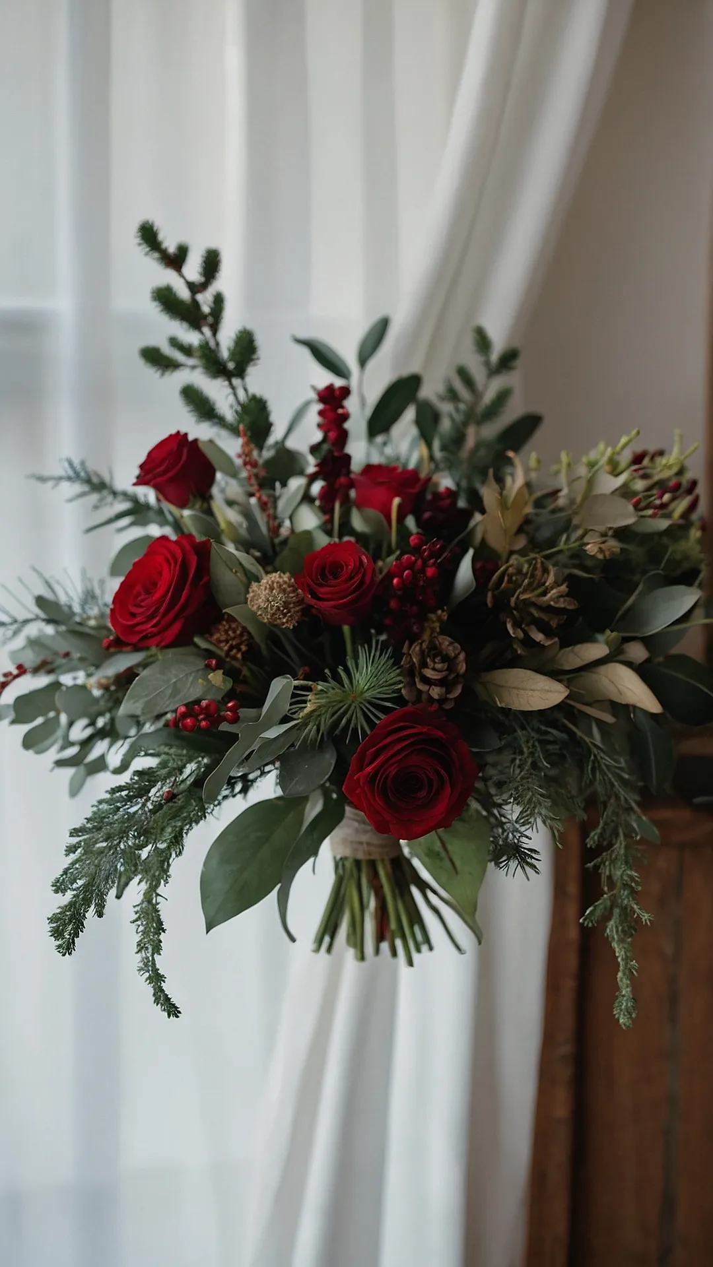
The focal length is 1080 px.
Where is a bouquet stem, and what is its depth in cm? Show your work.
Location: (375, 895)
Edge pixels: (346, 808), (408, 966)
Size in the image = √((408 - 346)² + (966 - 808)²) = 170 px
True size ≈ 10.2 cm
Distance = focal length · true size / size in the image = 1080 · 10.2 / 170 = 64.8 cm
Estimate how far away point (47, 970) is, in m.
0.835
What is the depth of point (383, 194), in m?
0.831
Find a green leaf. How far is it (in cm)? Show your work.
Location: (308, 846)
Edge pixels: (282, 925), (335, 791)
Size in the image = √((335 - 282)² + (925 - 791)²) = 144 px
True size ≈ 7.5 cm
Distance = focal length · true size / size in the image = 1080 · 7.5 / 144 = 56.2 cm
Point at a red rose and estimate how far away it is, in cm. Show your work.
Location: (411, 775)
Edge pixels: (374, 827), (448, 721)
Size in the image = √((448 - 374)² + (827 - 721)²) = 129 px
True size ≈ 5.9 cm
Distance = focal length · true size / size in the image = 1080 · 5.9 / 129 = 49.4 cm
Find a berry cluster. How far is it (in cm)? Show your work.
Location: (333, 451)
Edge pixels: (330, 528), (333, 383)
Size in the image = √((333 - 330)² + (528 - 383)²) = 145 px
True size ≈ 8.3 cm
Distance = focal length · true size / size in the image = 1080 · 8.3 / 145 = 61.8 cm
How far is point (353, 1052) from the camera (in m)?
0.795
